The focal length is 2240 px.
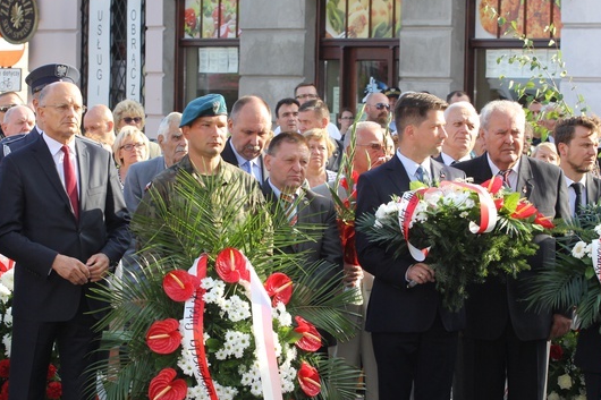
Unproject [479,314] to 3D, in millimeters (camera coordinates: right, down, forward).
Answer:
(985, 632, 12389)

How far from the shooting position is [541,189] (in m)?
12.7

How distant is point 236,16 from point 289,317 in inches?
845

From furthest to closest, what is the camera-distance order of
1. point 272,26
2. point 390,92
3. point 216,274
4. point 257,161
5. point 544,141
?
point 272,26 → point 390,92 → point 544,141 → point 257,161 → point 216,274

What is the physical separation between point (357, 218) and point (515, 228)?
1.10 metres

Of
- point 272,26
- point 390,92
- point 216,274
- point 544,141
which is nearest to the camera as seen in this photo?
point 216,274

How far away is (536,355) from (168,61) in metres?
20.8

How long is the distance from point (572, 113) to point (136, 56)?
14.8 metres

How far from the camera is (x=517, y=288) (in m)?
12.3

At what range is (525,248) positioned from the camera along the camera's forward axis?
38.2 feet

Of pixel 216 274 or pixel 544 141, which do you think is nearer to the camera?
pixel 216 274

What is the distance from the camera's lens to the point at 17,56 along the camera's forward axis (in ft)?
117

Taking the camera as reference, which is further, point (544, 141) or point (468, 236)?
point (544, 141)

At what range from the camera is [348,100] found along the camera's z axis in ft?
99.3

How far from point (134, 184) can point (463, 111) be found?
10.3ft

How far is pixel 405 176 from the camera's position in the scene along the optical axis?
482 inches

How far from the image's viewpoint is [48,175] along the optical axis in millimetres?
11498

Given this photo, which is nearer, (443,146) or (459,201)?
(459,201)

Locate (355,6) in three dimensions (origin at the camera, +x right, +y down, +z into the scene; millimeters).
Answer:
(737, -2600, 30151)

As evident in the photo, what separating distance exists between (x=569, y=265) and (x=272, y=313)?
2.15 meters

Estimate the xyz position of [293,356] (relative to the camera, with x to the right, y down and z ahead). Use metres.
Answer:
(-0.04, 0.75, 10.73)

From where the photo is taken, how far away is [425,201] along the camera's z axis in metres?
11.4

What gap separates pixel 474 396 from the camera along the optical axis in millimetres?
12585
